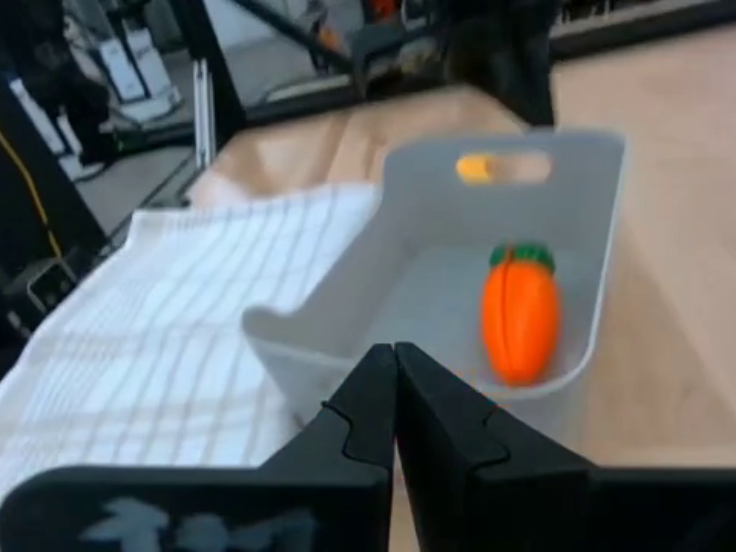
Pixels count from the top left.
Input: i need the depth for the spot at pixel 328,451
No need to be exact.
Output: 6 cm
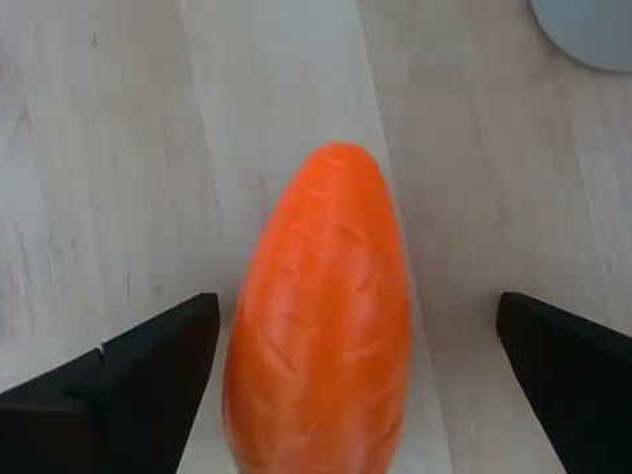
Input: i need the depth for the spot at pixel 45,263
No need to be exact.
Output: 11 cm
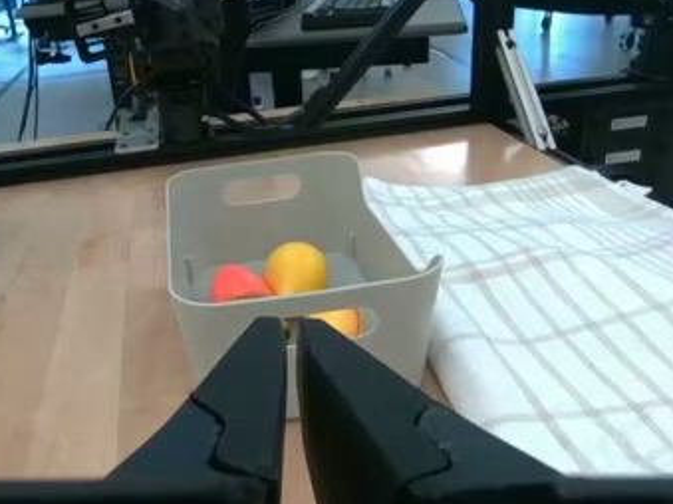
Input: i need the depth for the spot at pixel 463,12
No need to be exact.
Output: 105 cm
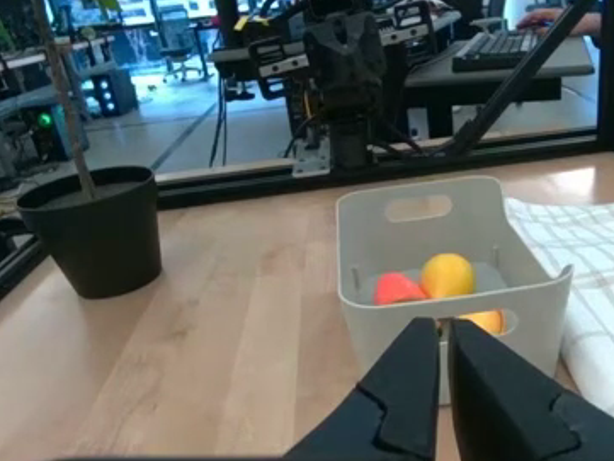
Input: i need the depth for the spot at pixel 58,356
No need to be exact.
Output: 47 cm
